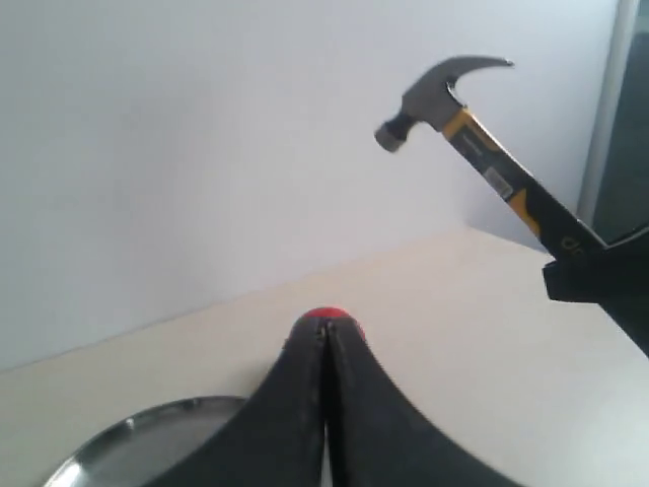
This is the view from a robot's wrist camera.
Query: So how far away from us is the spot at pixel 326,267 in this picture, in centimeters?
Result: 84.2 cm
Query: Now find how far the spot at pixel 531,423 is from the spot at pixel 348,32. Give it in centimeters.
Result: 53.6 cm
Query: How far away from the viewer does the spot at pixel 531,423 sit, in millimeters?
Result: 503 mm
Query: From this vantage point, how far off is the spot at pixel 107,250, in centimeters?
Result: 59.7 cm
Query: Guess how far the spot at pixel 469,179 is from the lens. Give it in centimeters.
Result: 102.6 cm
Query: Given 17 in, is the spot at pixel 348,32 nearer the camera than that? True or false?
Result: false
